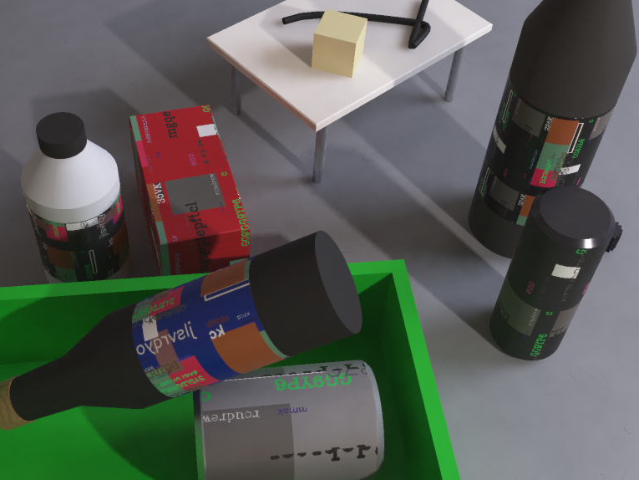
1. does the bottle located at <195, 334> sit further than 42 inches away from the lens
No.
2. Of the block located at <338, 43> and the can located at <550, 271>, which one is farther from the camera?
The block.
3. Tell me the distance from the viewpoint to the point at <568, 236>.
21.5 inches.
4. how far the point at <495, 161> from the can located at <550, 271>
4.7 inches.
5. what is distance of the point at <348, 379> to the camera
21.1 inches.
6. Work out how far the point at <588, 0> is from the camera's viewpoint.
21.5 inches.
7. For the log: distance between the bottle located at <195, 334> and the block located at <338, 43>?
11.7 inches.
